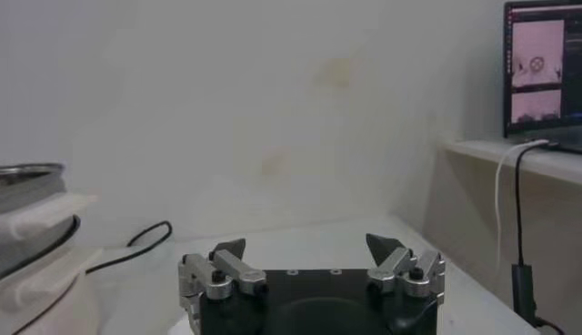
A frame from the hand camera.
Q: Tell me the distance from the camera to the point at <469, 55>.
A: 26.0 inches
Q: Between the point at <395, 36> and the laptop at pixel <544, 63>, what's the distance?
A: 11.7 inches
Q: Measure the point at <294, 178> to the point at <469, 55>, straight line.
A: 18.7 inches
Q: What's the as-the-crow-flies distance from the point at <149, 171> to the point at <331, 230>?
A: 16.0 inches
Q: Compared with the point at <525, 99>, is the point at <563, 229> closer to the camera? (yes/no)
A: no
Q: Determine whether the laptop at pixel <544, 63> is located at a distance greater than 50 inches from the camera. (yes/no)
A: no
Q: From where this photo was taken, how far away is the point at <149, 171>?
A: 24.7 inches
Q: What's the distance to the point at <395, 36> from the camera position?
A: 24.8 inches
